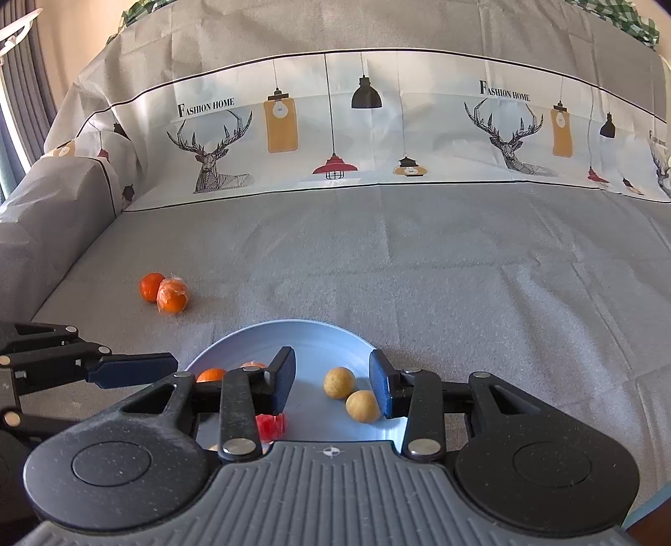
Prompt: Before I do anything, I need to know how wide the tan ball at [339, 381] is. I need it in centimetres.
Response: Looks like 2.5cm.

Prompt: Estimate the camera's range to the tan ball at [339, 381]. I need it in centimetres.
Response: I'd estimate 24.2cm.

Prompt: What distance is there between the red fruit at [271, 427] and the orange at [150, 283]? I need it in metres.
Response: They're about 0.253m apart.

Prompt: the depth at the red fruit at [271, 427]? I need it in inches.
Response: That's 8.0in.

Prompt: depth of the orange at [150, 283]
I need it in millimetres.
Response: The depth is 345mm.

